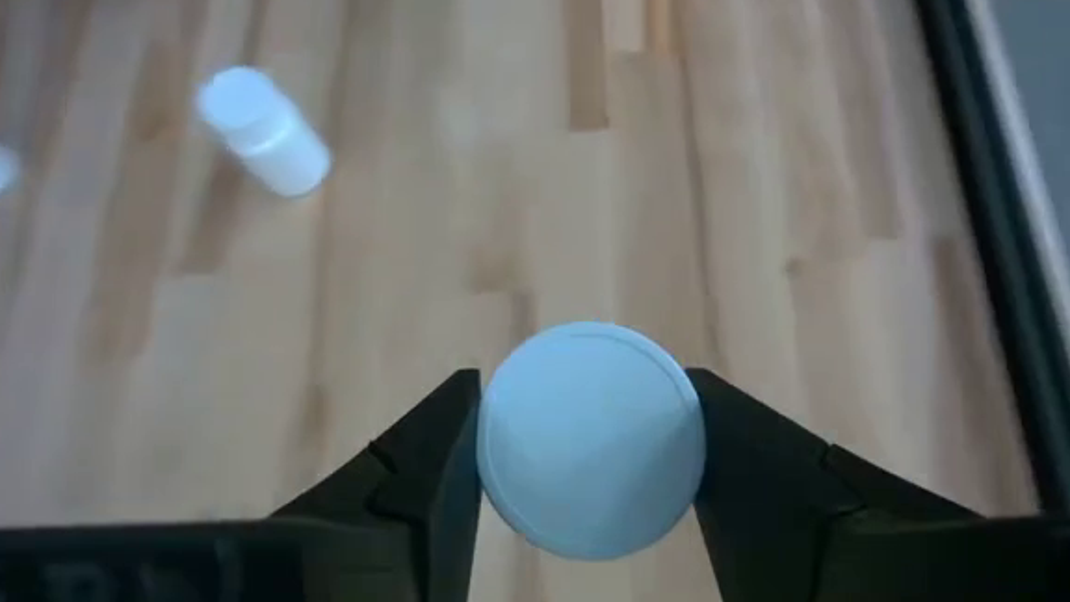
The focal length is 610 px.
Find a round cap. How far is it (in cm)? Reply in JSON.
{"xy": [591, 430], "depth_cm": 9.1}
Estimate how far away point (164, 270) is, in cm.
35.2
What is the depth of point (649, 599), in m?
0.28
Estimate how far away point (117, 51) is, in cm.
40.8
